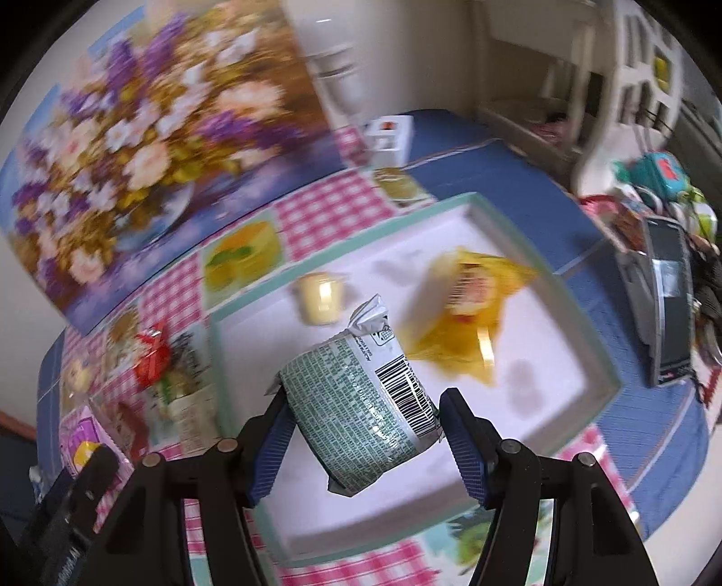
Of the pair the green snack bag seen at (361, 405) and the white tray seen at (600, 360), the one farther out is the white tray.
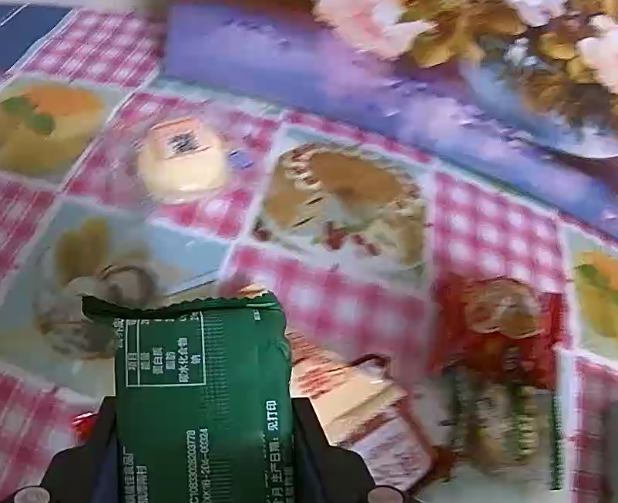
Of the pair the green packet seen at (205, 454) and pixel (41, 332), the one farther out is pixel (41, 332).
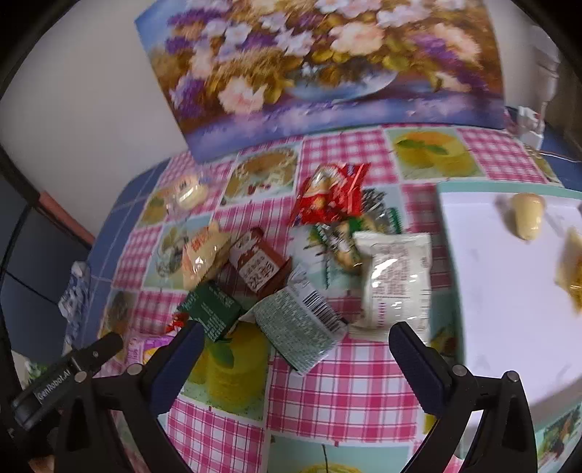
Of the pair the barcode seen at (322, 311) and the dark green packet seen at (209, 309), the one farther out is the dark green packet.
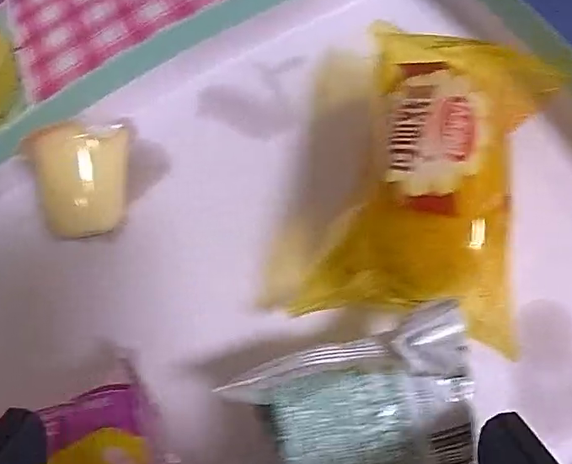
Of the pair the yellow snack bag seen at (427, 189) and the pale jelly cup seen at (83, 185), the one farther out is the pale jelly cup.
